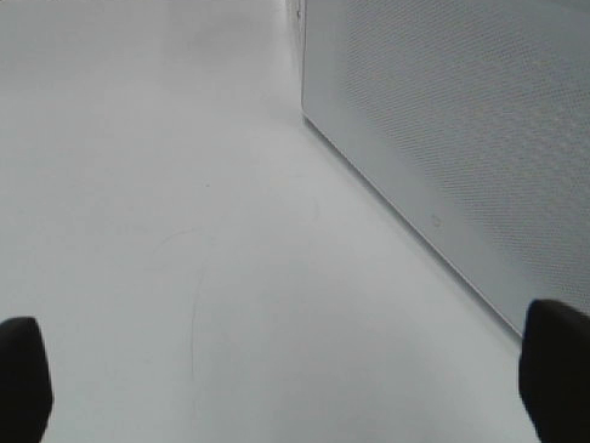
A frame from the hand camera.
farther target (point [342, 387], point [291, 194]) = point [291, 194]
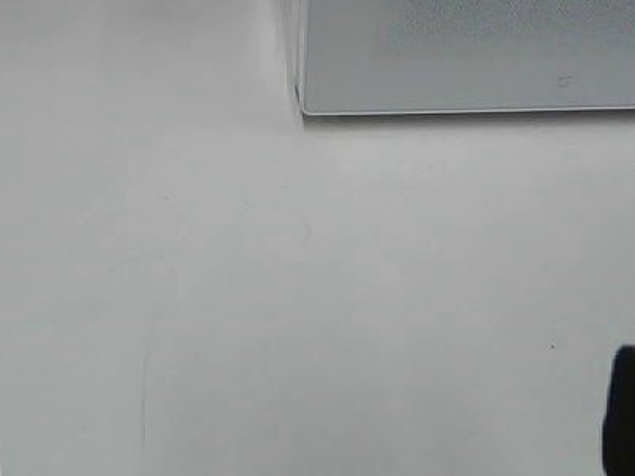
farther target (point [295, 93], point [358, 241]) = point [295, 93]
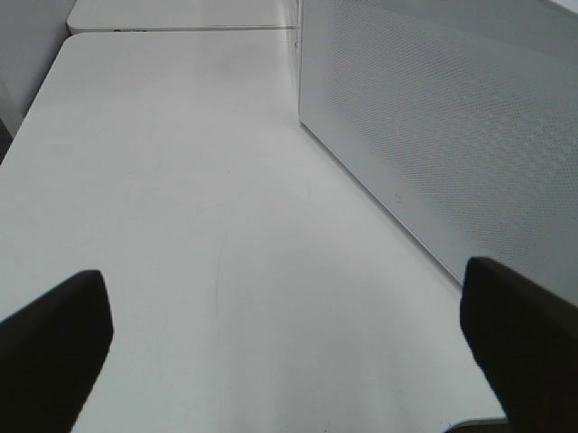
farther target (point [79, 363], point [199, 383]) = point [199, 383]
